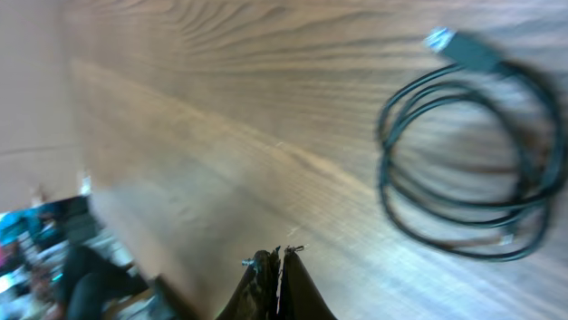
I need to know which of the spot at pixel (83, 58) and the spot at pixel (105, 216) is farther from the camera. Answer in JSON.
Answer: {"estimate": "spot at pixel (105, 216)"}
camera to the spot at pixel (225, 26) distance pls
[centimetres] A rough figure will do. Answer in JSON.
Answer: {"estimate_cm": 30}
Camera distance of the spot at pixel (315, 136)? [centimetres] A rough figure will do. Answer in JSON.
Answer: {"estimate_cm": 26}
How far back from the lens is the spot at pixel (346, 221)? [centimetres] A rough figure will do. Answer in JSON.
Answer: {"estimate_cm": 25}
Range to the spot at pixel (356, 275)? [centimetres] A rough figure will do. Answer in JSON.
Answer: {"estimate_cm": 26}
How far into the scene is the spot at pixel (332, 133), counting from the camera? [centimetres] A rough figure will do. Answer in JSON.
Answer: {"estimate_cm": 25}
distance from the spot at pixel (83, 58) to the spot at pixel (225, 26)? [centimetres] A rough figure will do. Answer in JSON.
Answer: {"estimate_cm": 48}
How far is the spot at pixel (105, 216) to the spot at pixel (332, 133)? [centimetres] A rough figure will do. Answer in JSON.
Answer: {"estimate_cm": 73}
